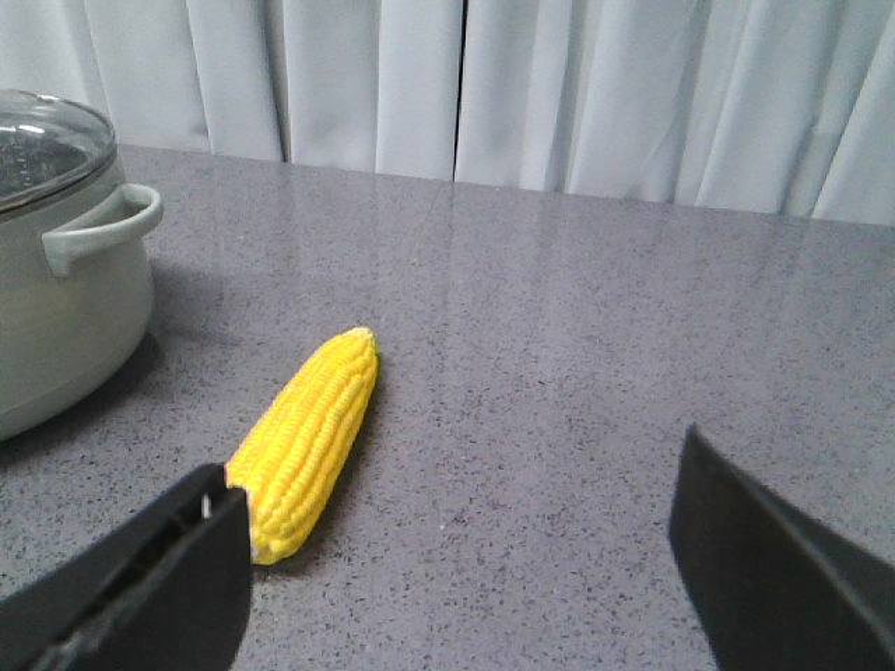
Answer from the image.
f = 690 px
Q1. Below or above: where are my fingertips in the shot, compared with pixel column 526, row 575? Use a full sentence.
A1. The fingertips appear above pixel column 526, row 575 in the shot.

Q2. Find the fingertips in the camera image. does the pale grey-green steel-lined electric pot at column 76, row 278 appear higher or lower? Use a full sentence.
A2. The pale grey-green steel-lined electric pot at column 76, row 278 is higher in the camera image.

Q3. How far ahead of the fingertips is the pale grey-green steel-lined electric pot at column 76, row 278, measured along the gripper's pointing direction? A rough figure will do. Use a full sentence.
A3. The fingertips would draw level with the pale grey-green steel-lined electric pot at column 76, row 278 after a forward move of 10 inches.

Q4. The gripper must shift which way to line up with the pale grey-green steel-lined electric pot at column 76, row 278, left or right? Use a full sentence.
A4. Compared with the jaws, the pale grey-green steel-lined electric pot at column 76, row 278 is off to the left.

